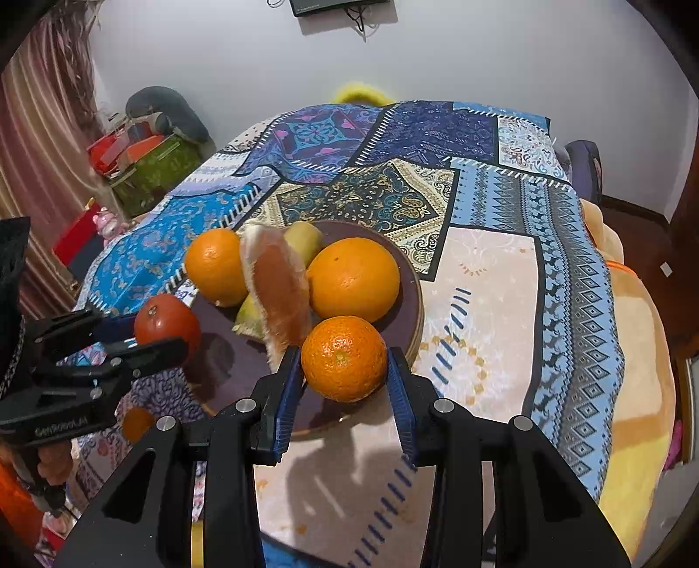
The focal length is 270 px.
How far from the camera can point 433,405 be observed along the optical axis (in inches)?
2.89

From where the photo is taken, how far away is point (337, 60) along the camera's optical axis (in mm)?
864

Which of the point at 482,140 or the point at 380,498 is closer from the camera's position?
the point at 380,498

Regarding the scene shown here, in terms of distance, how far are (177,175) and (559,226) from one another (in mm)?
1625

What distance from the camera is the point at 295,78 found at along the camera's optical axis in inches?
37.78

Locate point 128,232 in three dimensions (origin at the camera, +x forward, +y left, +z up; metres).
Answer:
(0.354, 0.370, 0.099)

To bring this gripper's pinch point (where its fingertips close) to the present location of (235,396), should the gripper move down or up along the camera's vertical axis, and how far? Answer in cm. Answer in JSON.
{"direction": "down", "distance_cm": 3.7}

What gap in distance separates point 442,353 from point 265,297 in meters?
0.119

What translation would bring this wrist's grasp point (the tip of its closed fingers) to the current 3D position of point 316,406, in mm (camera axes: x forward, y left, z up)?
(22, 16, -34)

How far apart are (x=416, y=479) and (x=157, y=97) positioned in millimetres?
1735

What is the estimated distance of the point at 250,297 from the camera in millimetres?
191

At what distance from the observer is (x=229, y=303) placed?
199 mm

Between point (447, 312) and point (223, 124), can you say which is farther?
point (223, 124)

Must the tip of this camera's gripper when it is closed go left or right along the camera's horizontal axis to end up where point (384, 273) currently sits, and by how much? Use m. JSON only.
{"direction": "right", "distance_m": 0.025}

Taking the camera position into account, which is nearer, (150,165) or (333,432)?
(333,432)

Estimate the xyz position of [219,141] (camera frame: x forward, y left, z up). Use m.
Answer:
(1.287, 0.710, 0.860)

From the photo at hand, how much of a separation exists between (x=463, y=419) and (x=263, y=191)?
13.79 inches

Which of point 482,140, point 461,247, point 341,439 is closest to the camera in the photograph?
point 341,439

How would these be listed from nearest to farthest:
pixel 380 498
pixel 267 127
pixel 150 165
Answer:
pixel 380 498
pixel 267 127
pixel 150 165

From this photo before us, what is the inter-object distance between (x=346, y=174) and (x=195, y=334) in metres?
0.293

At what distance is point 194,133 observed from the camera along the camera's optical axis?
45.66 inches

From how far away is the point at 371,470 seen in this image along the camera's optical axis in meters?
0.135

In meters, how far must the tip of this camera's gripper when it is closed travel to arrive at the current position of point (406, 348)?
0.047

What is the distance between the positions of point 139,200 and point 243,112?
0.758 meters

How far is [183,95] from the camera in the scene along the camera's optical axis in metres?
1.033

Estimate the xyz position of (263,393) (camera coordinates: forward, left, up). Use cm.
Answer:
(8.1, 2.6, -3.4)

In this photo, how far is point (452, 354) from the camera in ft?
0.551
